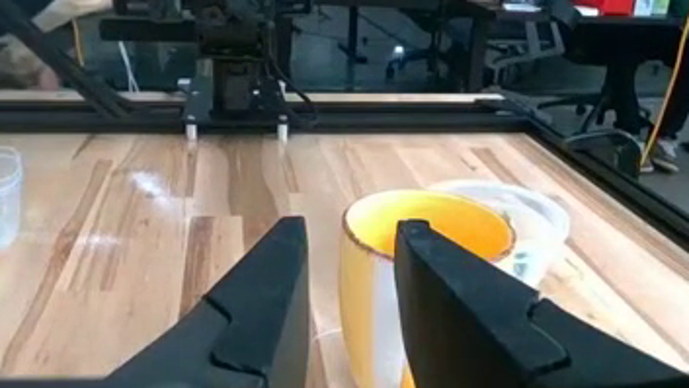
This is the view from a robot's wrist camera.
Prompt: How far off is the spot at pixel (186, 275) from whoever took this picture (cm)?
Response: about 46.4cm

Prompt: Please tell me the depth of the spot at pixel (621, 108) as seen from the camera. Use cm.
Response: about 318.0cm

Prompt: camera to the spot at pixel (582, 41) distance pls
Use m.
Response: about 2.906m

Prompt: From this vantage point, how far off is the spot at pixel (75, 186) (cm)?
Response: about 58.9cm

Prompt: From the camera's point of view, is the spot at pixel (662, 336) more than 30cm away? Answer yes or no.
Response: yes

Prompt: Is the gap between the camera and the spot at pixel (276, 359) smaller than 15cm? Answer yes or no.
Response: yes

